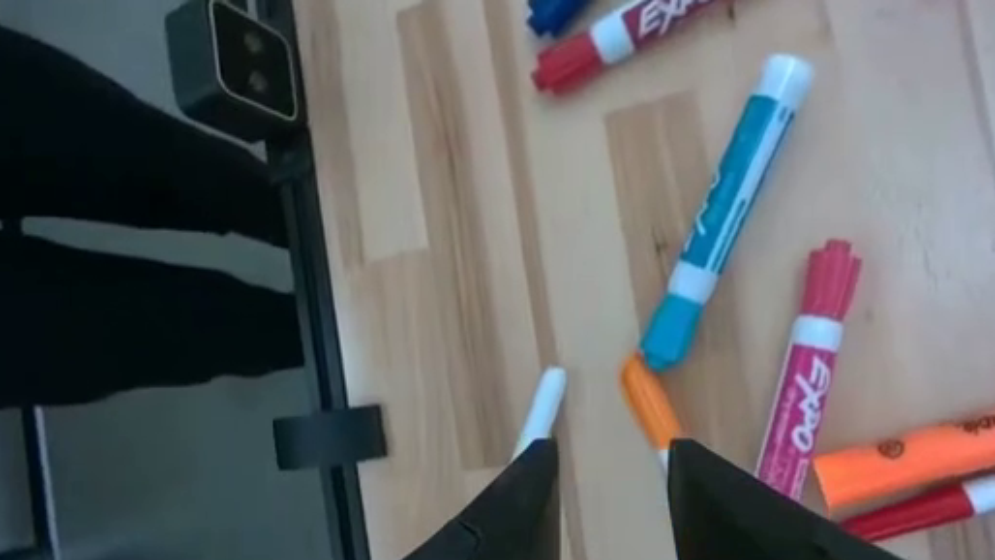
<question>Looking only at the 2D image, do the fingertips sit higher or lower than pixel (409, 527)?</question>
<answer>higher</answer>
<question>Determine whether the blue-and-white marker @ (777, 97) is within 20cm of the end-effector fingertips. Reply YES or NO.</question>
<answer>YES</answer>
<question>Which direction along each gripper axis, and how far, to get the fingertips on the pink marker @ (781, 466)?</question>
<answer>right 7.0cm, then down 6.0cm, then forward 9.9cm</answer>
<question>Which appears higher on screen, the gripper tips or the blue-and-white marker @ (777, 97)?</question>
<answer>the blue-and-white marker @ (777, 97)</answer>
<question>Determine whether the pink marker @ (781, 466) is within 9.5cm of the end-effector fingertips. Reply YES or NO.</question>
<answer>NO</answer>
